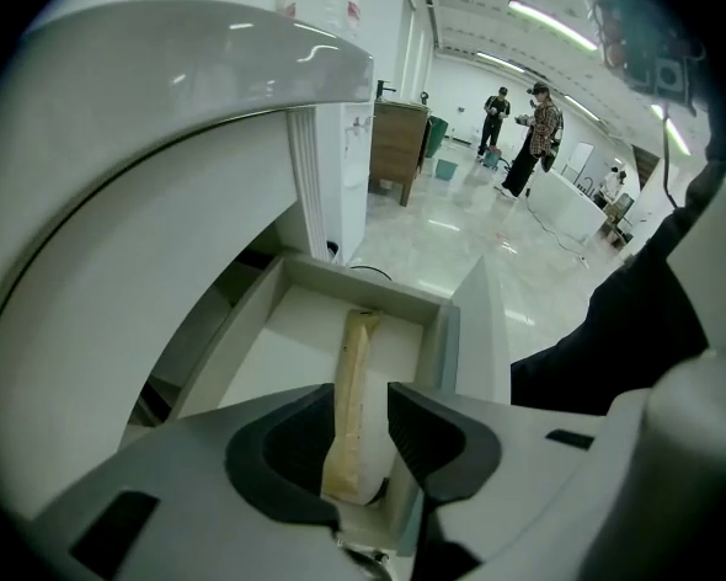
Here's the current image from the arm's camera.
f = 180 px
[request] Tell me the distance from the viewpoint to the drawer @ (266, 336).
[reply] The camera is 22.9 cm from the drawer @ (266, 336).
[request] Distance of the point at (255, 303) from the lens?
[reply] It's about 20.7 cm away.
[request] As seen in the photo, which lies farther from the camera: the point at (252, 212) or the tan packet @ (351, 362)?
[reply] I think the tan packet @ (351, 362).
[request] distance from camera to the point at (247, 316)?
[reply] That's 19.9 cm.
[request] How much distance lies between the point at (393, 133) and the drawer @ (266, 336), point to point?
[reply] Estimated: 145.7 cm.
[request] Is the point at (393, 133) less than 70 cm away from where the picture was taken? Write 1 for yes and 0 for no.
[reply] 0
